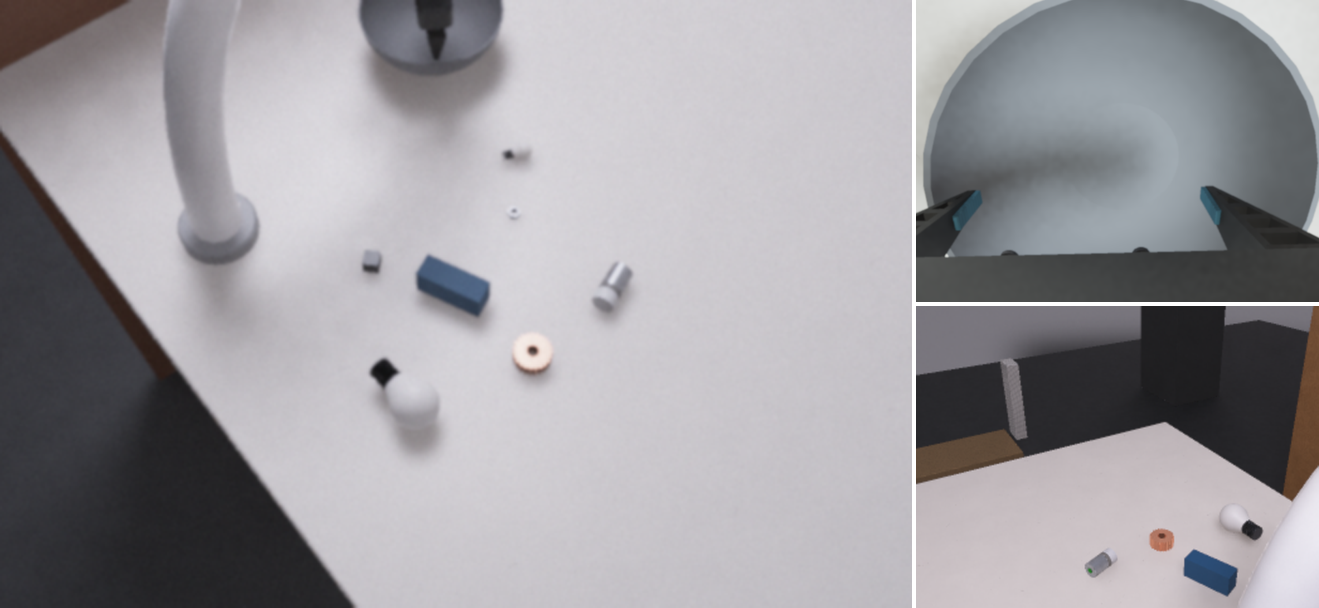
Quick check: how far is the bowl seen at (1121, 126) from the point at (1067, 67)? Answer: about 4.8 cm
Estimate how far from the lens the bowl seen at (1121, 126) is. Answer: about 18.2 cm
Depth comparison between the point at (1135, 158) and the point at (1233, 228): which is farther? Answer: the point at (1135, 158)
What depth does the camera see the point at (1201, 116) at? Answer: about 17.5 cm
